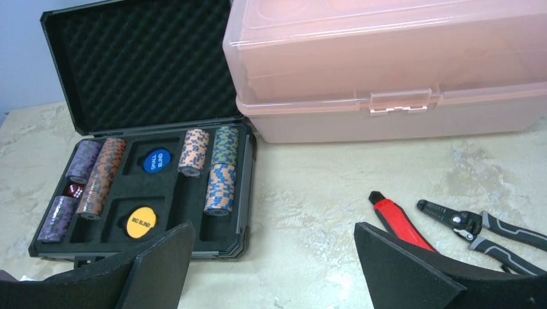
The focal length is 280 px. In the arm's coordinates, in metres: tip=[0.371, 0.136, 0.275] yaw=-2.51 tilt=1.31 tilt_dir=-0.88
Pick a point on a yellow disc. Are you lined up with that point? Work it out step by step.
Yellow disc: pixel (141, 222)
Spot straight below the gripper: (319, 291)
Error right in the picture ≈ -0.257 m
Error up in the picture ≈ 0.100 m
Picture right, in the arm's axes = (cos(yaw), sin(yaw)) = (cos(-2.51), sin(-2.51)) = (-0.807, -0.590)
Picture up, in the arm's axes = (-sin(yaw), cos(yaw)) = (0.590, -0.807)
Move = error right × picture right + error up × picture up = -0.257 × (-0.807, -0.590) + 0.100 × (0.590, -0.807) = (0.266, 0.071) m
Target = tip + move = (0.371, 0.136) + (0.266, 0.071) = (0.637, 0.207) m
Distance to move = √(0.266² + 0.071²) = 0.275 m
Lined up (within 0.02 m)? 0.275 ≥ 0.02, so no
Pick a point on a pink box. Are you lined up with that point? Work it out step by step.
Pink box: pixel (356, 70)
Spot straight below the gripper: (319, 291)
Error right in the picture ≈ 0.078 m
Error up in the picture ≈ 0.214 m
Picture right, in the arm's axes = (cos(yaw), sin(yaw)) = (cos(-2.51), sin(-2.51)) = (-0.807, -0.590)
Picture up, in the arm's axes = (-sin(yaw), cos(yaw)) = (0.590, -0.807)
Move = error right × picture right + error up × picture up = 0.078 × (-0.807, -0.590) + 0.214 × (0.590, -0.807) = (0.063, -0.219) m
Target = tip + move = (0.371, 0.136) + (0.063, -0.219) = (0.434, -0.083) m
Distance to move = √(0.063² + (-0.219)²) = 0.228 m
Lined up (within 0.02 m)? 0.228 ≥ 0.02, so no
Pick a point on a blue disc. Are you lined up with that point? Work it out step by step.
Blue disc: pixel (158, 159)
Spot straight below the gripper: (319, 291)
Error right in the picture ≈ -0.252 m
Error up in the picture ≈ 0.210 m
Picture right, in the arm's axes = (cos(yaw), sin(yaw)) = (cos(-2.51), sin(-2.51)) = (-0.807, -0.590)
Picture up, in the arm's axes = (-sin(yaw), cos(yaw)) = (0.590, -0.807)
Move = error right × picture right + error up × picture up = -0.252 × (-0.807, -0.590) + 0.210 × (0.590, -0.807) = (0.327, -0.021) m
Target = tip + move = (0.371, 0.136) + (0.327, -0.021) = (0.698, 0.115) m
Distance to move = √(0.327² + (-0.021)²) = 0.328 m
Lined up (within 0.02 m)? 0.328 ≥ 0.02, so no
